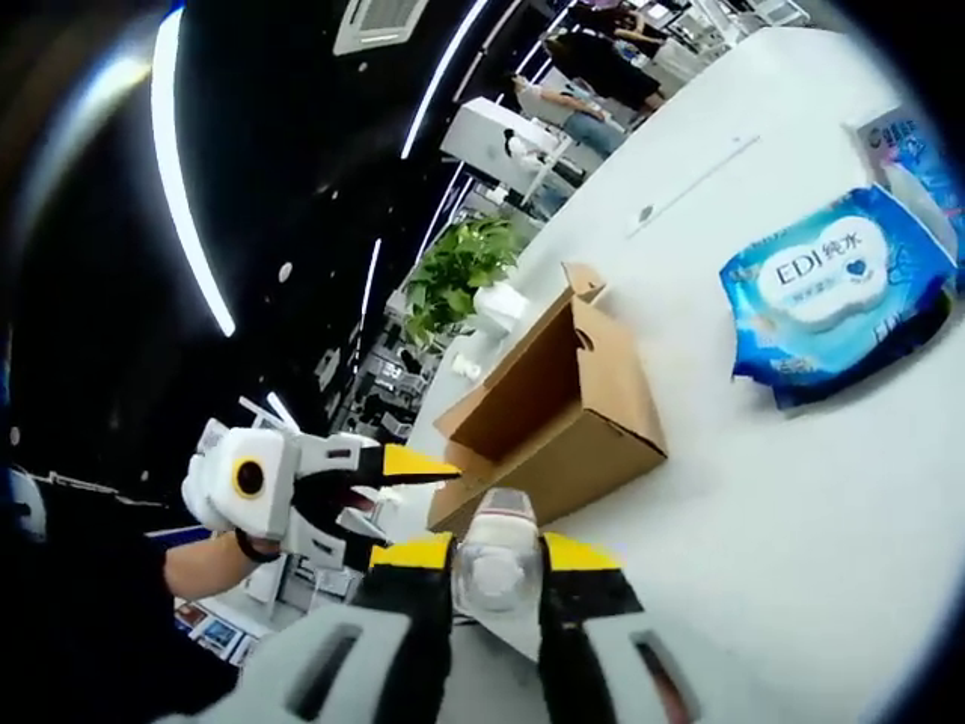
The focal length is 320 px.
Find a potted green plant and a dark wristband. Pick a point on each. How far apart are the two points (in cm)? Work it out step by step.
Potted green plant: at (474, 252), depth ≈ 67.0 cm
Dark wristband: at (243, 539), depth ≈ 20.8 cm
Offset across the image ≈ 49.1 cm
Depth offset = 67.0 - 20.8 = 46.2 cm
Total distance = √(offset across the image² + depth offset²) = √(49.1² + 46.2²) = 67.4 cm
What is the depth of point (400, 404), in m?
5.366
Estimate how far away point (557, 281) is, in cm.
66.9
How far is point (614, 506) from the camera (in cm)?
24.3
